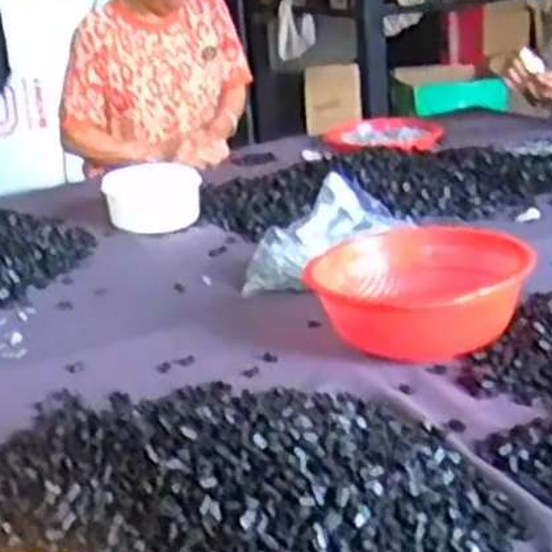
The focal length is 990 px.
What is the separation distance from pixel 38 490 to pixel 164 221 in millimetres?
950

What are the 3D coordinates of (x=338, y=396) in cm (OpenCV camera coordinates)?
(5.8, 11.3, 96.1)

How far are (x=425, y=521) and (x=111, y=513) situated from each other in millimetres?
226

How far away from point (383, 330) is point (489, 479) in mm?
251

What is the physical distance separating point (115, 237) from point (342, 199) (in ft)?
1.421

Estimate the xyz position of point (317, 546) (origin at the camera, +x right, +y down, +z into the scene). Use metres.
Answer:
(0.027, 0.180, 0.690)

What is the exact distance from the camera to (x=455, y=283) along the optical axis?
3.740 ft

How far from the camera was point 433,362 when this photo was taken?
104.8cm

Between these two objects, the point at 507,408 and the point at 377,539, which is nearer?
the point at 377,539

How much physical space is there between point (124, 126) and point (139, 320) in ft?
3.284

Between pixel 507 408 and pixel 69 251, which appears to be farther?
pixel 69 251

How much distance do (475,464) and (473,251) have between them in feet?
1.187

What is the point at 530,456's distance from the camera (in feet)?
2.778

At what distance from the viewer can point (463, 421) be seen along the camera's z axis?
93.9cm

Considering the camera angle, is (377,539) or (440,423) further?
(440,423)

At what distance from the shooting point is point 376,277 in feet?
3.939

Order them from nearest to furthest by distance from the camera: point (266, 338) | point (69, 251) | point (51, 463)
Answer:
point (51, 463) → point (266, 338) → point (69, 251)

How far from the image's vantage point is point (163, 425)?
2.592 feet

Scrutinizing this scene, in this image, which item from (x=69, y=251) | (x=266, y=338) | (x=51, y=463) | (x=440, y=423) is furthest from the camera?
(x=69, y=251)

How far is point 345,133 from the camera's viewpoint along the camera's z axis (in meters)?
2.179

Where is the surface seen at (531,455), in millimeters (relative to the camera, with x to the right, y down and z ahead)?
(209, 145, 848)

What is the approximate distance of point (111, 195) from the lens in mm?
1673

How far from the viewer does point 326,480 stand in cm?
73.1
